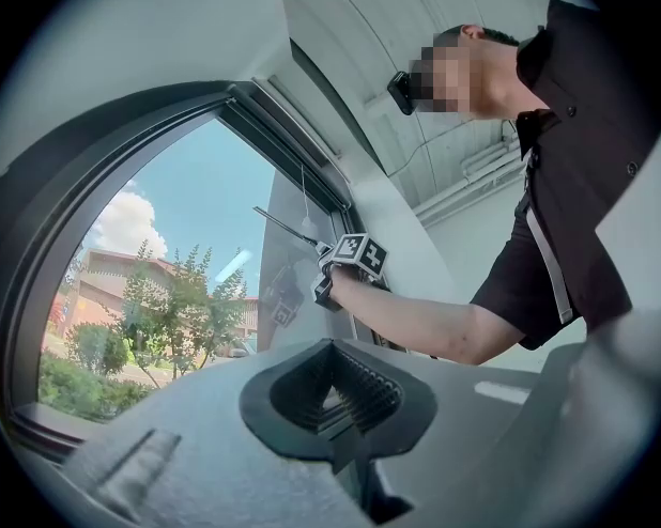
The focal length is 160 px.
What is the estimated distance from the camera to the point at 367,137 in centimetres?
116.8

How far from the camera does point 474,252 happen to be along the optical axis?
168.4 centimetres

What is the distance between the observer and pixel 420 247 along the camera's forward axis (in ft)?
1.834

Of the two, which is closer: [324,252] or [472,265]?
[324,252]

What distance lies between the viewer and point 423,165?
5.382 ft

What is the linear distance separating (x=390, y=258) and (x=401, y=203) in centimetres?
27.4

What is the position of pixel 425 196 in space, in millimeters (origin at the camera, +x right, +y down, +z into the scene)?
(1389, -995, 2062)

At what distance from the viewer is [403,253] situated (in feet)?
1.950

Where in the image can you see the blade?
(288, 229)

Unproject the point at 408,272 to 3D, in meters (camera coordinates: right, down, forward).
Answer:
(0.285, 0.030, 0.558)

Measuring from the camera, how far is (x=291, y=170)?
577 millimetres

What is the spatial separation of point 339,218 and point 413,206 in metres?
1.838

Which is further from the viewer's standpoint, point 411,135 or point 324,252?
point 411,135

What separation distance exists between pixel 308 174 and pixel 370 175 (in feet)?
1.530

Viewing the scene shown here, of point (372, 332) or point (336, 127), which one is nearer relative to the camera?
point (372, 332)

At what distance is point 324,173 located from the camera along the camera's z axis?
0.641m

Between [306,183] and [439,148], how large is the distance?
191.2cm

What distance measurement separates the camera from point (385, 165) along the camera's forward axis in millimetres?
1420
